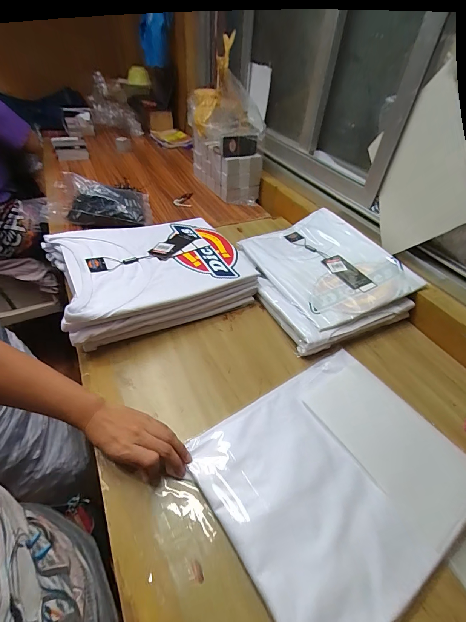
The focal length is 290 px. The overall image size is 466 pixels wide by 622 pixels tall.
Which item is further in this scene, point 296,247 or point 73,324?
point 296,247

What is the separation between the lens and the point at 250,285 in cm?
59.0

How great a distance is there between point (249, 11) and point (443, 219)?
0.948 m

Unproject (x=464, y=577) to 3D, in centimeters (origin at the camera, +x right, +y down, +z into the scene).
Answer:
(25.4, 29.2, 32.3)

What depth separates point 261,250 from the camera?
700mm

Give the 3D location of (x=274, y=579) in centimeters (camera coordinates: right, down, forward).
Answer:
(4.2, 26.9, 29.6)

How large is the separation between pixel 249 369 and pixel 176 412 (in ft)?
0.445

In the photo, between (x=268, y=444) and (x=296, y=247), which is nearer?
(x=268, y=444)

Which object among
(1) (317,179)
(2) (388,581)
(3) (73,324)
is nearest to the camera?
(2) (388,581)

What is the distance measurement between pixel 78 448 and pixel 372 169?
1.146 metres

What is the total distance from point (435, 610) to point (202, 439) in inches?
11.69

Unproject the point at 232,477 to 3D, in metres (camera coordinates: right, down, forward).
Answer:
(-0.001, 0.202, 0.358)

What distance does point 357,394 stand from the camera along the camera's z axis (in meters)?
0.455

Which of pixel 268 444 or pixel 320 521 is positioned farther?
pixel 268 444

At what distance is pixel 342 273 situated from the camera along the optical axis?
0.631 m

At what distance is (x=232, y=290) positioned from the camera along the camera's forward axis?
1.868ft

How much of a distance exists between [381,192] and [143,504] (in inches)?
29.54

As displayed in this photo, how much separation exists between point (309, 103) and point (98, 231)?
0.694 metres

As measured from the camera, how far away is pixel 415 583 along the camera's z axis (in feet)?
0.990

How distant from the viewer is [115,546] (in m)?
0.322

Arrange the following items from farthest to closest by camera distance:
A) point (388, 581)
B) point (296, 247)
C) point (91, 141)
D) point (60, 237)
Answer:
point (91, 141) → point (296, 247) → point (60, 237) → point (388, 581)

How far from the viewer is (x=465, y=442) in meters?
0.442

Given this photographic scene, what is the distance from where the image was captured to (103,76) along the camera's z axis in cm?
136.7
